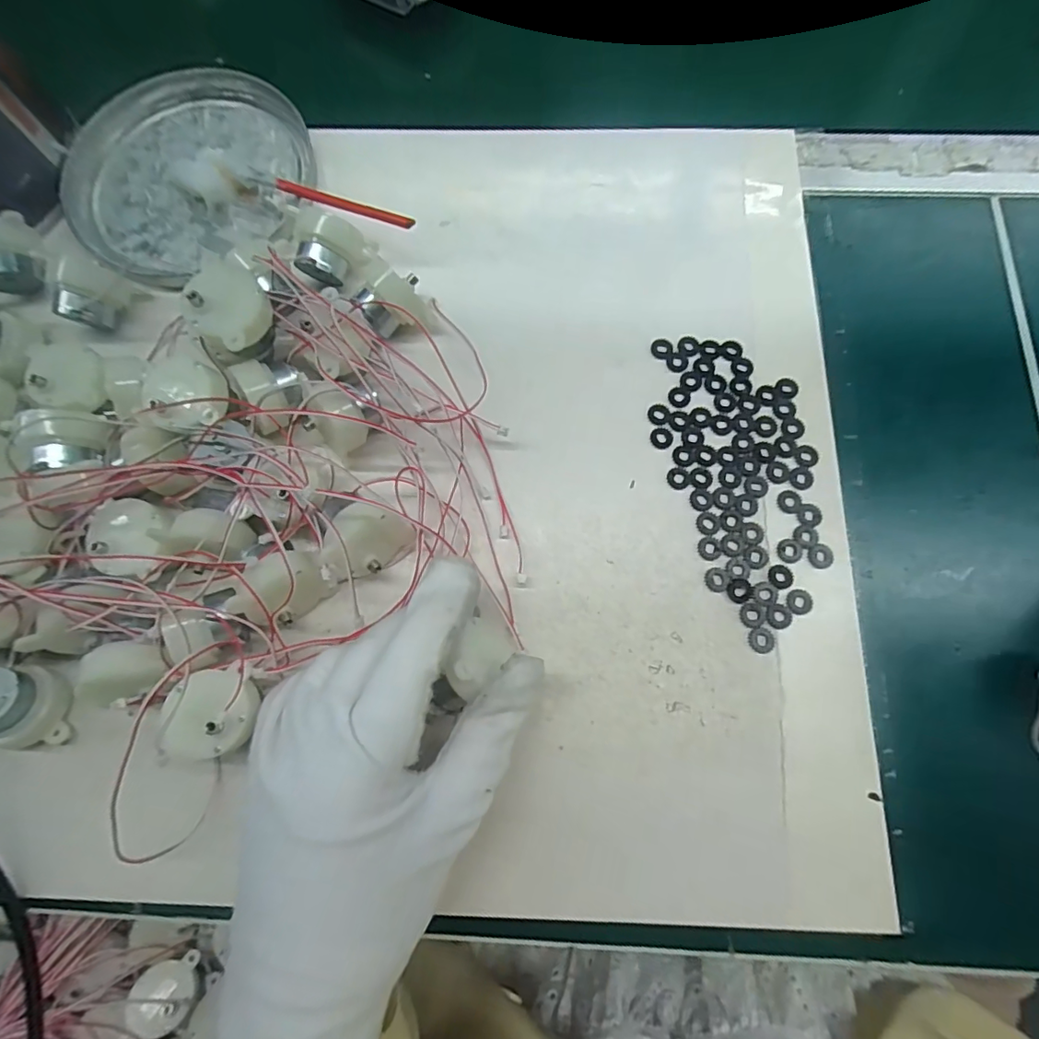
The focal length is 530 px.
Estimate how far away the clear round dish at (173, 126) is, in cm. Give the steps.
Edges: (83, 247), (283, 93)
Actual size ≈ 13.8 cm
Apparent size = √((283 - 83)² + (247 - 93)²) = 252 px
Depth = focal length · actual size / apparent size = 530 · 13.8 / 252 = 29.0 cm
